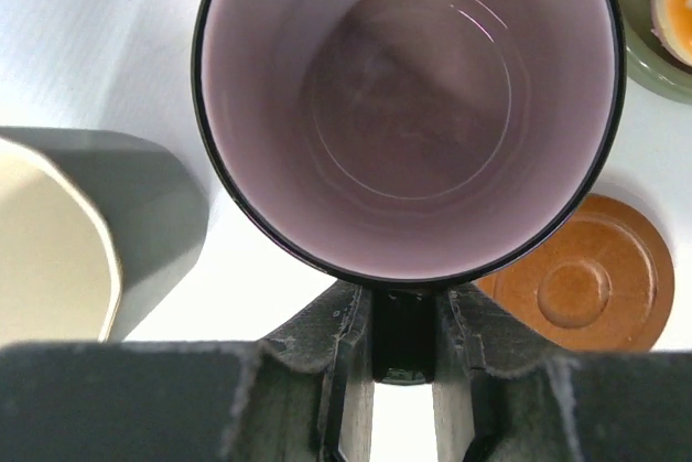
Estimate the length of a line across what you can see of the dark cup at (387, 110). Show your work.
Physical size: about 8.8 cm
Opposite edges: (197, 110), (619, 110)
Size in the image = 619 - 197 = 422 px
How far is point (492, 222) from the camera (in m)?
0.117
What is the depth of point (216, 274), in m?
0.251
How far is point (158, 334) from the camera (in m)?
0.254
